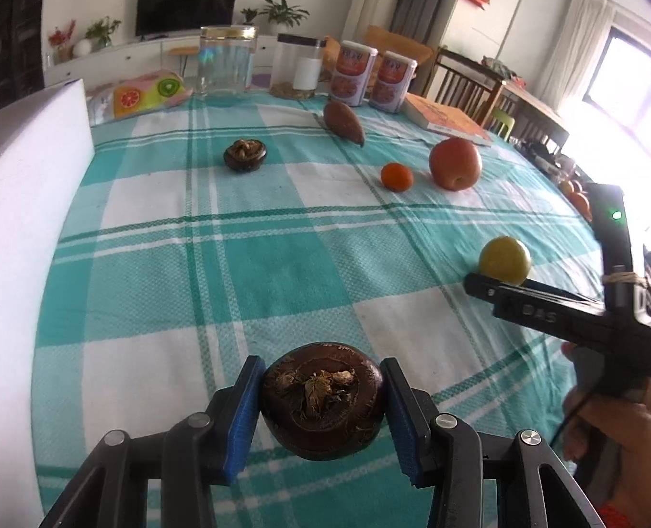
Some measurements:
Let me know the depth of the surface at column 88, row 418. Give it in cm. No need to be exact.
10
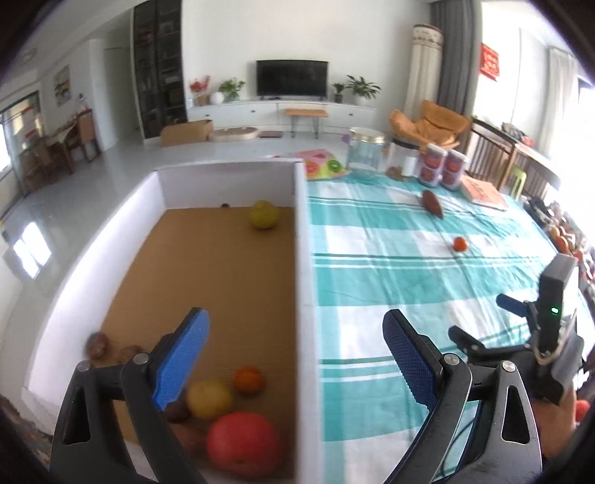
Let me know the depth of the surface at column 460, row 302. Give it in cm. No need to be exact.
29
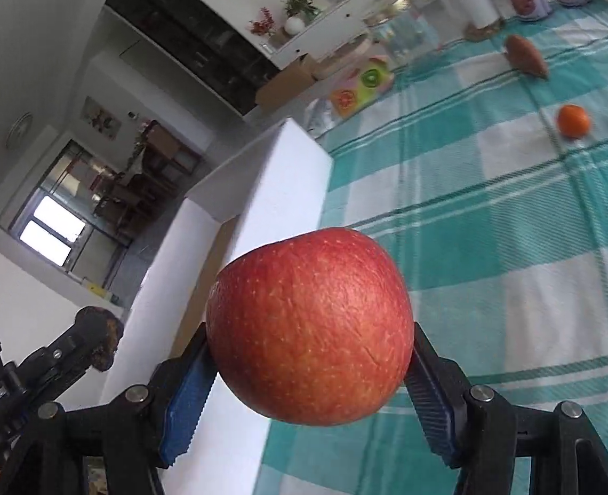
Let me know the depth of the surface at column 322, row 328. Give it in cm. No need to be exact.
7
